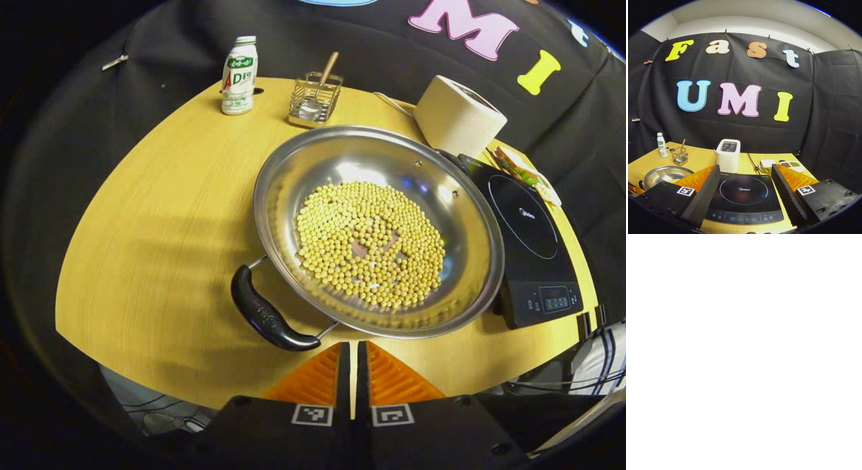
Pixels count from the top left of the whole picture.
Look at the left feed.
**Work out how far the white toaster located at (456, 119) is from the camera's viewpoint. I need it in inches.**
13.1 in.

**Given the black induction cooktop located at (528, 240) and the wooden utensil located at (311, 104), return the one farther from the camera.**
The wooden utensil.

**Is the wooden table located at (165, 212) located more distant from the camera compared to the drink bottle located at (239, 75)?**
No.

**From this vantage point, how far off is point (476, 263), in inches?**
8.9 in.

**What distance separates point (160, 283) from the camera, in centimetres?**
20.7 cm.

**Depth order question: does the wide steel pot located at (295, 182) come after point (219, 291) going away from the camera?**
Yes.

